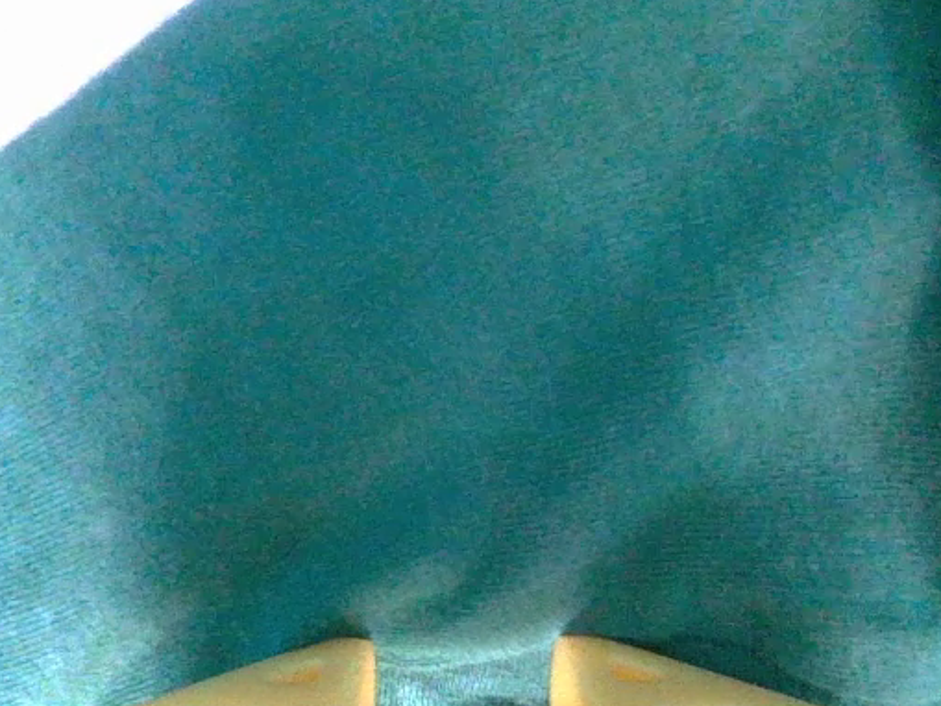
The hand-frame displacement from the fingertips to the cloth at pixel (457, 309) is 0.1 cm to the left, 4.6 cm up and 0.9 cm forward.
